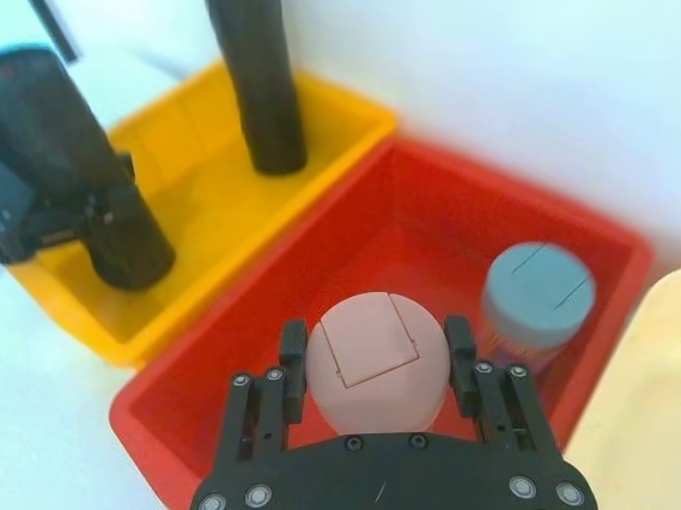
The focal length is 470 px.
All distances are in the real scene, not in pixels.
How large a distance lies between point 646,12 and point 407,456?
0.690 feet

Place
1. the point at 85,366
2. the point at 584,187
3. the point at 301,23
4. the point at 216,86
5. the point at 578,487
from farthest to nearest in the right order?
the point at 216,86 > the point at 301,23 > the point at 85,366 > the point at 584,187 > the point at 578,487

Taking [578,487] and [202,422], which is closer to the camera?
[578,487]

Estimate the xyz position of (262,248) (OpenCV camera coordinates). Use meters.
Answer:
(-0.044, -0.004, 0.272)

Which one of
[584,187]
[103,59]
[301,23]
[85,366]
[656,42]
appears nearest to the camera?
[656,42]

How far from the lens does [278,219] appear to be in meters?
0.282

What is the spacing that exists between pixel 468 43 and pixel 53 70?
218 mm

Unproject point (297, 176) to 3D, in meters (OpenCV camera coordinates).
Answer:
(-0.036, -0.066, 0.394)

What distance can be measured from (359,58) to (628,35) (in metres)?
0.175

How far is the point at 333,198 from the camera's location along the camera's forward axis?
0.957ft

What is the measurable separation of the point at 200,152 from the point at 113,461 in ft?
0.815

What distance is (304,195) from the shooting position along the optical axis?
0.963 ft

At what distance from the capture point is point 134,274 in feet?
1.068

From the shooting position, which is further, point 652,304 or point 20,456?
point 20,456

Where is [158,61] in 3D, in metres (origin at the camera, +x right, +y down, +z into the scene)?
(-0.207, -0.220, 0.536)

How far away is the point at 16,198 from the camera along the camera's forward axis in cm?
25.9

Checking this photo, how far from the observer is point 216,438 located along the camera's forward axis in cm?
27.3

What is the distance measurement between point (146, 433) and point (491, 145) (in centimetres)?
25.4

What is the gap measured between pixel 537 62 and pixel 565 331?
14.1 cm

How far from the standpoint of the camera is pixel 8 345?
328 millimetres

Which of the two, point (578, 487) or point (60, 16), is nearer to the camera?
point (578, 487)

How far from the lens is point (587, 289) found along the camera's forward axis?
0.216 metres

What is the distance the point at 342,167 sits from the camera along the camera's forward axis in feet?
1.003
